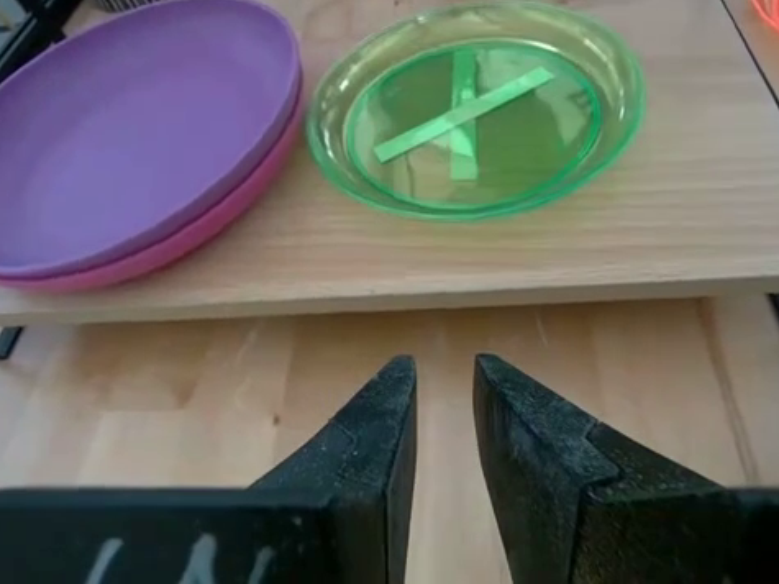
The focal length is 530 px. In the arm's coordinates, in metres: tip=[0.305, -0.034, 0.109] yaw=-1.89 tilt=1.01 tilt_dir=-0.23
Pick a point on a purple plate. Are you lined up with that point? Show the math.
Purple plate: pixel (128, 127)
Going straight down, the gripper lands at: (470, 527)
Offset right in the picture ≈ -0.173 m
Offset up in the picture ≈ 0.205 m
Picture right, in the arm's axes = (cos(yaw), sin(yaw)) = (cos(-1.89), sin(-1.89)) = (-0.314, -0.949)
Picture up, in the arm's axes = (-sin(yaw), cos(yaw)) = (0.949, -0.314)
Move = offset right * picture right + offset up * picture up = -0.173 * (-0.314, -0.949) + 0.205 * (0.949, -0.314) = (0.249, 0.100) m
New position = tip + move = (0.305, -0.034) + (0.249, 0.100) = (0.554, 0.066) m
Distance to move = sqrt(0.249^2 + 0.100^2) = 0.268 m
Lined up (within 0.02 m)? 0.268 >= 0.02, so no
